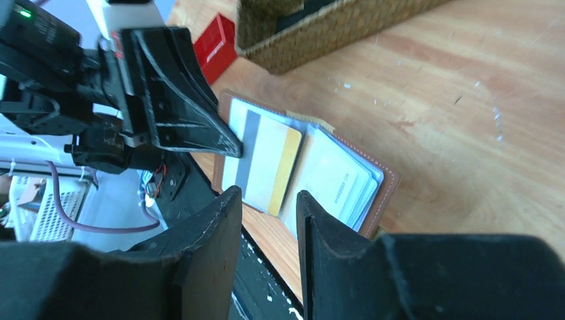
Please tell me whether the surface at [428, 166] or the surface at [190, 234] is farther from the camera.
surface at [428, 166]

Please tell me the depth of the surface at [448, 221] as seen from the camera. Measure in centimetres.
21.9

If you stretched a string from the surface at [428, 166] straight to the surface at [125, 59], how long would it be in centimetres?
25.5

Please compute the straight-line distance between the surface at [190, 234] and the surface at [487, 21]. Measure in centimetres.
26.7

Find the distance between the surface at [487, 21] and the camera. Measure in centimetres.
22.2

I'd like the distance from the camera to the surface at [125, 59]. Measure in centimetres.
21.7

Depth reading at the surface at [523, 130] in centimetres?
19.8

